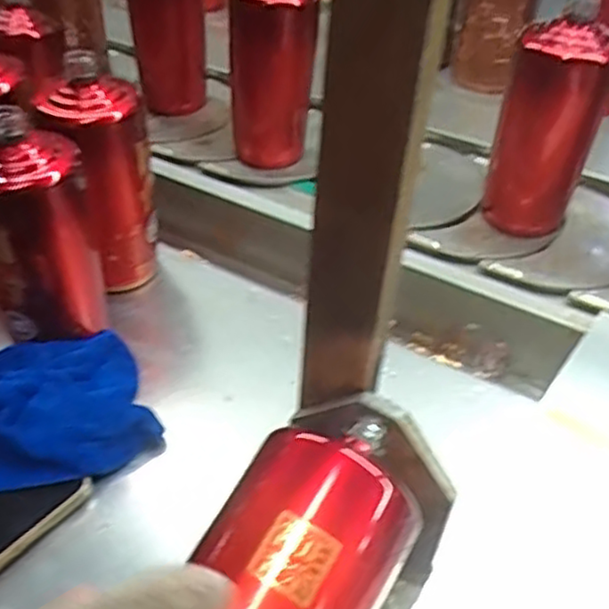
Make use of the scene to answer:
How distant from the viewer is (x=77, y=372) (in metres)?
0.498

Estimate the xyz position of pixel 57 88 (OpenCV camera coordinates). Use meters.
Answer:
(-0.185, -0.161, 0.515)

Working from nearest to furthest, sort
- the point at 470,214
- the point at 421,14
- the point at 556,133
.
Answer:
the point at 421,14, the point at 556,133, the point at 470,214

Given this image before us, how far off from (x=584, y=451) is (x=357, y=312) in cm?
26.1

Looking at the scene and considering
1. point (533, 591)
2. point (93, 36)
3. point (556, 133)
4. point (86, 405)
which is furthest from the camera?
point (93, 36)

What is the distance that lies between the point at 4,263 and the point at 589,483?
1.393 feet

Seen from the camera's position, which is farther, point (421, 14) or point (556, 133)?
point (556, 133)

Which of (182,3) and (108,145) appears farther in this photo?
(182,3)

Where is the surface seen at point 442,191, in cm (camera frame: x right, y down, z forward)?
(13.3, -10.8, 67.4)

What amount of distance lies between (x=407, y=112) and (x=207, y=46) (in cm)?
56.2

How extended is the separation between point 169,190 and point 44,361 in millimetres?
204

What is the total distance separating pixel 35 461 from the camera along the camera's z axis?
43.9 cm

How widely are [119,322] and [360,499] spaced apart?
1.135ft

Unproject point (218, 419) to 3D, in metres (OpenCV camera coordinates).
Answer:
(-0.076, 0.102, 0.604)

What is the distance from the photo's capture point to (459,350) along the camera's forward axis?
23.74 inches

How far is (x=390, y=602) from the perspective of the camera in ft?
1.281

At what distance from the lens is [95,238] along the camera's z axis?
53.0 cm

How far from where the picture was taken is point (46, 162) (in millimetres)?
442

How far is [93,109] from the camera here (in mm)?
514

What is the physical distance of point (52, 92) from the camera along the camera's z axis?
50.9 centimetres

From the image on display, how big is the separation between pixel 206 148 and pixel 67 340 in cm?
29.8

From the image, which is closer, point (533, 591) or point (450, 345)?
point (533, 591)

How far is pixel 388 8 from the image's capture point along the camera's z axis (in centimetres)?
23.9
